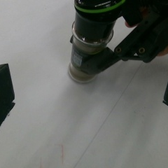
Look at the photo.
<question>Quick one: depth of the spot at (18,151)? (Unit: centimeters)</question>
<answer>15.7 centimeters</answer>
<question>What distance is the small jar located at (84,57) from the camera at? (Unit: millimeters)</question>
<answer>163 millimeters</answer>
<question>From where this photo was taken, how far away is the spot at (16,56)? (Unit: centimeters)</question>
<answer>21.8 centimeters</answer>
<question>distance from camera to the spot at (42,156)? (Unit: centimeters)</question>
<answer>15.8 centimeters</answer>
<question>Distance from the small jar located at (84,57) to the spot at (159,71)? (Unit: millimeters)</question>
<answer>138 millimeters</answer>
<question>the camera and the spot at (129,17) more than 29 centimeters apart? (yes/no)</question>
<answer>no</answer>
